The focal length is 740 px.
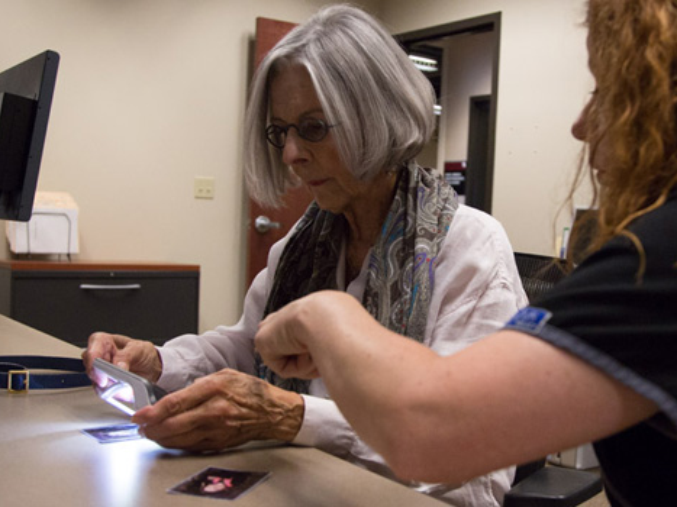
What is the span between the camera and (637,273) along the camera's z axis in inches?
20.8

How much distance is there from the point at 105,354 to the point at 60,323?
1915 mm

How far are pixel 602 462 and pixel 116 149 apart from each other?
3.58 m

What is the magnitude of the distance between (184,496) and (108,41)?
3464mm

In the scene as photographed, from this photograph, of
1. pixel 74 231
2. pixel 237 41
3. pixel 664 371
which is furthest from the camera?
pixel 237 41

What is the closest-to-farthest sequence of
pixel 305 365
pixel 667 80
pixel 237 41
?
1. pixel 667 80
2. pixel 305 365
3. pixel 237 41

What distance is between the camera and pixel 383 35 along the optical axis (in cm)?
146

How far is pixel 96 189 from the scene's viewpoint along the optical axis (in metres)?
3.86

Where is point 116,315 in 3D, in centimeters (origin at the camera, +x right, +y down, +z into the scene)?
(-94, 26, 328)

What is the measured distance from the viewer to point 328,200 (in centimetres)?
151

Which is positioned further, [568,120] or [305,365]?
[568,120]

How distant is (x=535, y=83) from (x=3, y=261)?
267 centimetres

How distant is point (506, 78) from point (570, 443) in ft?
12.0

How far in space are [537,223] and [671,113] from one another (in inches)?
129

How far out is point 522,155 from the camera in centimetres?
389

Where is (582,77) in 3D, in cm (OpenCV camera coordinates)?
(119, -86, 352)

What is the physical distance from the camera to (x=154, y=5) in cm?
396

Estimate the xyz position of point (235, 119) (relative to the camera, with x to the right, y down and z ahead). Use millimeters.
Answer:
(-573, -755, 4244)

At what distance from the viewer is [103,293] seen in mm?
3282

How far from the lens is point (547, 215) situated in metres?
3.76

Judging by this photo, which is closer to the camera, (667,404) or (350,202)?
(667,404)

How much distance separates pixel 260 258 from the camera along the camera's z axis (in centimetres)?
419

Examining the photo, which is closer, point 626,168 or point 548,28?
point 626,168
